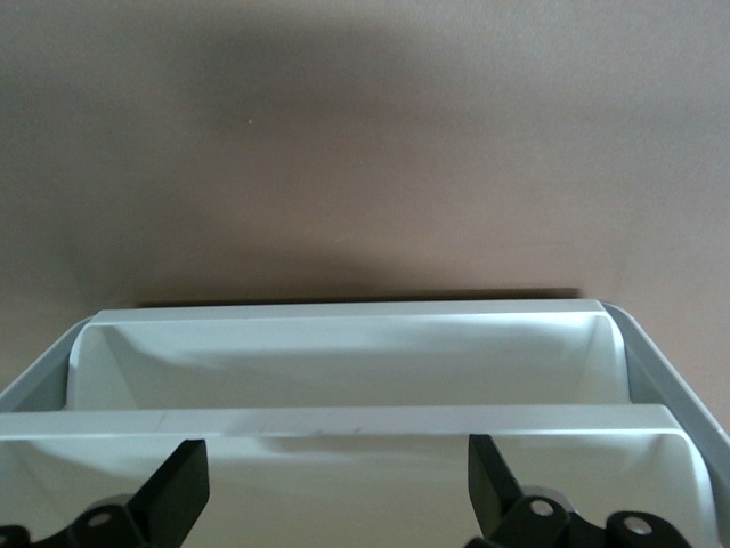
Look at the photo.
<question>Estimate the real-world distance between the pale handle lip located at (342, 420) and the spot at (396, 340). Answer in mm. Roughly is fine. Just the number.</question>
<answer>63</answer>
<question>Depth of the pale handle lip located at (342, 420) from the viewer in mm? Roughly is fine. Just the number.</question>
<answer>159</answer>
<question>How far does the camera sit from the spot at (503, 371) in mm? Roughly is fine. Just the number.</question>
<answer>218</answer>
